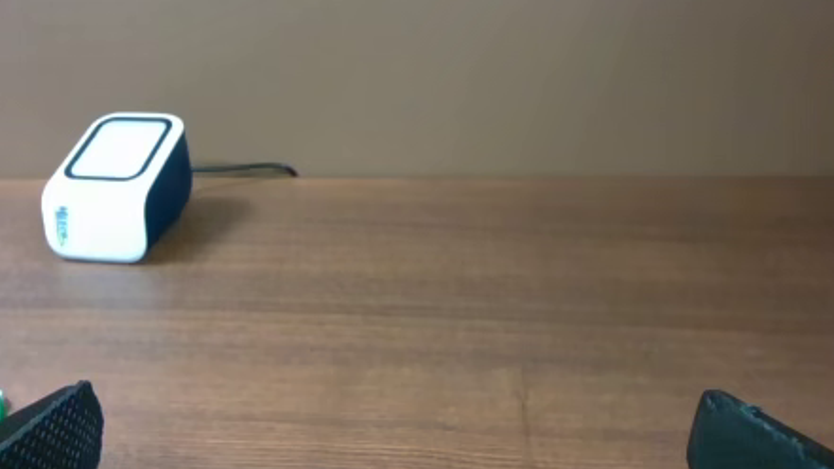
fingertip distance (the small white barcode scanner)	17.4 in
